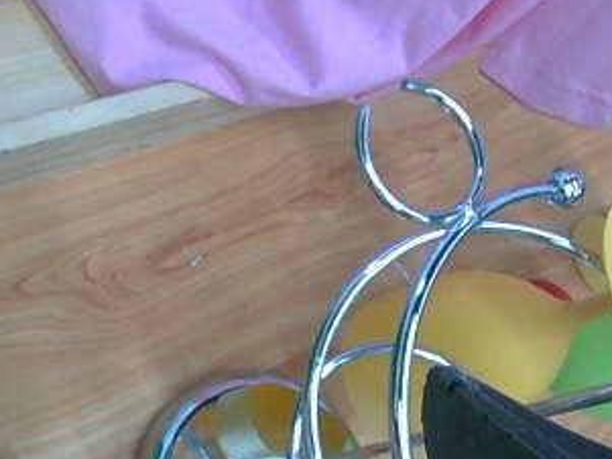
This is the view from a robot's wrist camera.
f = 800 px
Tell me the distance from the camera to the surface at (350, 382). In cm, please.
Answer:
~41.9 cm
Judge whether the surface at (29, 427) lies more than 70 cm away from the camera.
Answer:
no
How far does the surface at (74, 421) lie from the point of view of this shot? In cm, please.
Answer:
~41.0 cm
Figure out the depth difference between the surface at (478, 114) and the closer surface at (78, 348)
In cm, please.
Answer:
~24.6 cm
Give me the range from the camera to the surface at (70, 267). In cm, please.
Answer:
~44.1 cm
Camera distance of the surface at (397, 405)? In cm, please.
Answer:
~21.9 cm
